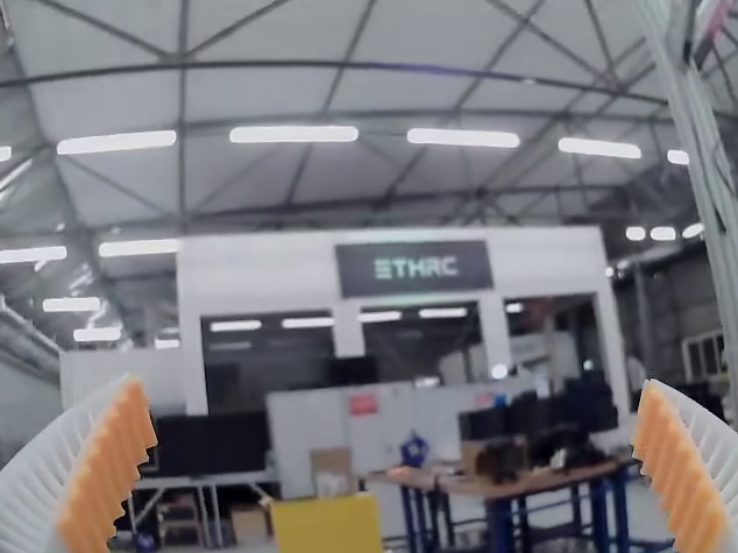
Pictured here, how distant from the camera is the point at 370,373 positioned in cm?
536.4

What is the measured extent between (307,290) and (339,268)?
0.33 metres

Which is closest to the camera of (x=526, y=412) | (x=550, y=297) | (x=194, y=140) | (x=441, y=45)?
(x=526, y=412)

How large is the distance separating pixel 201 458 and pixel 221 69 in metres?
3.45

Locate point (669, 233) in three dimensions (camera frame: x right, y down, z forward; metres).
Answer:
(3.011, -0.447, 5.836)

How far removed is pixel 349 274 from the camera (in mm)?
5444

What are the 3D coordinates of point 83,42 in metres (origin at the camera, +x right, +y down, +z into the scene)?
(-1.637, -1.330, 3.046)

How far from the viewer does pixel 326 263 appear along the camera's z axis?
5.46 metres

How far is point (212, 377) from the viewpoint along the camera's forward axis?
17.504 ft

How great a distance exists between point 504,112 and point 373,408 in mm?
2501

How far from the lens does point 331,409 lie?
5.06 meters

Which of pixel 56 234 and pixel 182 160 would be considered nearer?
pixel 182 160

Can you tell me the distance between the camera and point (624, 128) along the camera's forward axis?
4.95 meters

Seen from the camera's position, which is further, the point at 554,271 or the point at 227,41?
the point at 554,271

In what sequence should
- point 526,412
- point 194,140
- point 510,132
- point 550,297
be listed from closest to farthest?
point 526,412 < point 194,140 < point 510,132 < point 550,297

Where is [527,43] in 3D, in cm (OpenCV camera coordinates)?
(100.7, -150.6, 378.6)

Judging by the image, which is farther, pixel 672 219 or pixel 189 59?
pixel 672 219

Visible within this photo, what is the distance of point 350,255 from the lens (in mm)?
5487

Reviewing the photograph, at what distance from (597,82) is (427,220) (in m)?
2.33

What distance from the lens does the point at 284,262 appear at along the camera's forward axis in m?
5.42

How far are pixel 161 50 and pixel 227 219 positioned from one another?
8.117 feet

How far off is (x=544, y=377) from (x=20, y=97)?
4.82 metres

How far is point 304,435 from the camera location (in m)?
5.00
